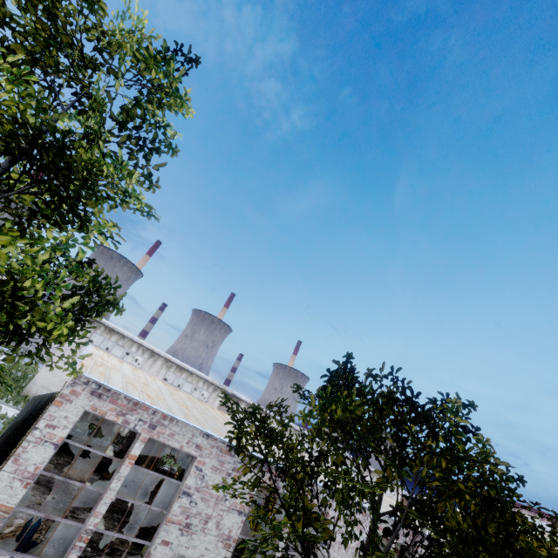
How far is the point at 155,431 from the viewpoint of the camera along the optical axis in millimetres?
8477

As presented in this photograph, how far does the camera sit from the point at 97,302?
5926 mm

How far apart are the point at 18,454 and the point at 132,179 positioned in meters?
7.41

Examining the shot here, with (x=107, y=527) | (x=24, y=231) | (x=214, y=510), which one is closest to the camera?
(x=24, y=231)

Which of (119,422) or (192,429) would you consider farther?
(192,429)

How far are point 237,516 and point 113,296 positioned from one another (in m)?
8.30

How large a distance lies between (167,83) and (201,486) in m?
11.0

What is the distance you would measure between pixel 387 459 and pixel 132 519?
14.5m

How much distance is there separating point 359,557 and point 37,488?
14079 millimetres

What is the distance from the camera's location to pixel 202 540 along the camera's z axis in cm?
858

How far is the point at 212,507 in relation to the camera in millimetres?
8906

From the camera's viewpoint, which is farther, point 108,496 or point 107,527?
point 107,527

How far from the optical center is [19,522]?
8.77 metres

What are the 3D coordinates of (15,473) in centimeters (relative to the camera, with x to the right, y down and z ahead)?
(-635, 469, 672)

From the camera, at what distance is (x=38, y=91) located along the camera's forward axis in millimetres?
3918

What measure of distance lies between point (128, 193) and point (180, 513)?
9290mm

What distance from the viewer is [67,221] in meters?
4.35

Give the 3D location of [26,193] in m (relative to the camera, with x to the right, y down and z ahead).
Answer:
(-3.98, -1.35, 4.40)

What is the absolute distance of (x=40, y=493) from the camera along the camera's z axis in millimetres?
11453

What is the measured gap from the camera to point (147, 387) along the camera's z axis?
10688 millimetres

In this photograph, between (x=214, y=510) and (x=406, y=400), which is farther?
(x=214, y=510)

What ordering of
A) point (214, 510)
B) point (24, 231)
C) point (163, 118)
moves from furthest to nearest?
point (214, 510) → point (163, 118) → point (24, 231)

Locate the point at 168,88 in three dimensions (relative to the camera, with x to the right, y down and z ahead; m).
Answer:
(-2.22, -3.83, 5.61)
